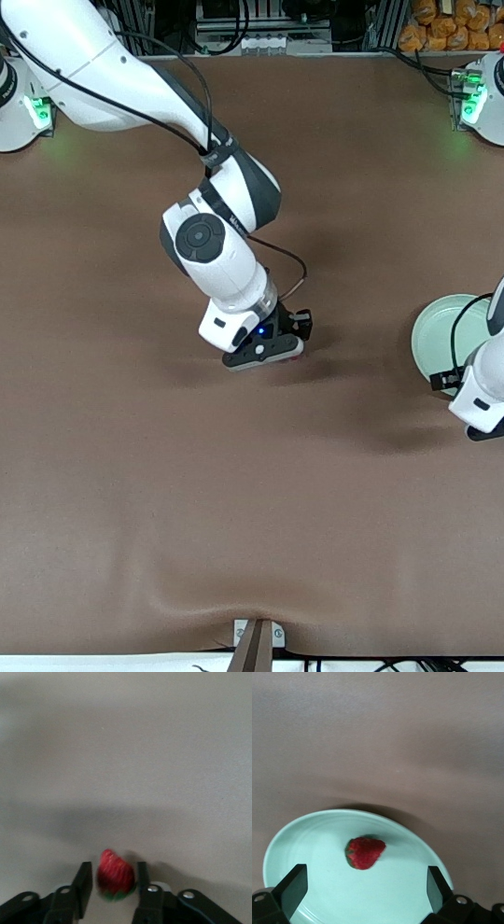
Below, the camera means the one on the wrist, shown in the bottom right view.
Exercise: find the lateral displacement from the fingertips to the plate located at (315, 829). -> 5.6 centimeters to the left, more or less.
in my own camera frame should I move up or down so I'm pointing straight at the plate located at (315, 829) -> Looks like up.
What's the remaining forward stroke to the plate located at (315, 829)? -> Roughly 4.6 centimeters.
